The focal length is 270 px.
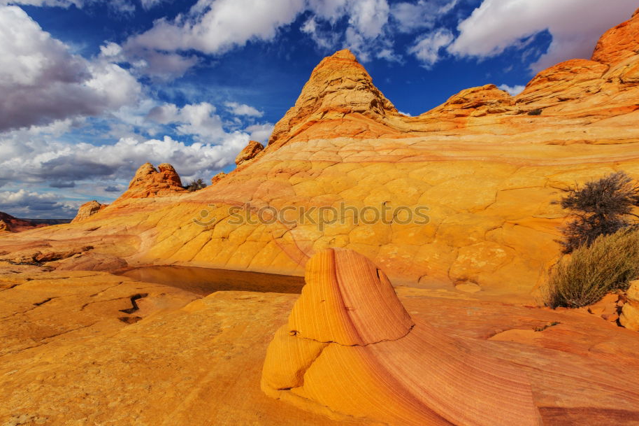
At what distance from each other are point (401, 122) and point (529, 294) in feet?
77.2

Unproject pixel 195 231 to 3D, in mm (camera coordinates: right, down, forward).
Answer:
(-8705, 1276, 18230)

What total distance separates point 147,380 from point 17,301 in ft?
23.2

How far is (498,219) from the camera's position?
12493 millimetres

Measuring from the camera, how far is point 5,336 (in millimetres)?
5130

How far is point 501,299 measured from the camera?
329 inches

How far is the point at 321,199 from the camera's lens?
18.1 meters

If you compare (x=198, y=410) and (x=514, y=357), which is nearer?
(x=198, y=410)

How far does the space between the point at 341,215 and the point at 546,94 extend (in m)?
28.7

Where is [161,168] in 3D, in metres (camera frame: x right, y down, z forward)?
(-24.47, -6.80, 40.33)

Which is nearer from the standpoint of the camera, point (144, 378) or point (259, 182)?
point (144, 378)

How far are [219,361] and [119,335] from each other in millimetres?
2614

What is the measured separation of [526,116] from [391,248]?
19326 mm

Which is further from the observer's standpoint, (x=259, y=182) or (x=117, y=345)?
(x=259, y=182)

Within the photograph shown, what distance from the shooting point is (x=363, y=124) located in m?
25.8

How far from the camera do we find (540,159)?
50.6 feet

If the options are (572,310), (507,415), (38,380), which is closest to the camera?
(507,415)

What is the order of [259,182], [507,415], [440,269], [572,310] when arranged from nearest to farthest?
[507,415], [572,310], [440,269], [259,182]

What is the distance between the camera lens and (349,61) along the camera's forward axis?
1231 inches

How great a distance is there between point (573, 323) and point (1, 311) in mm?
12247

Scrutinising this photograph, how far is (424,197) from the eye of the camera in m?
15.5

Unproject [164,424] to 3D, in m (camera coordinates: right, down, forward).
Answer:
(-1.62, 2.21, 2.69)

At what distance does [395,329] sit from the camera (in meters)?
3.30
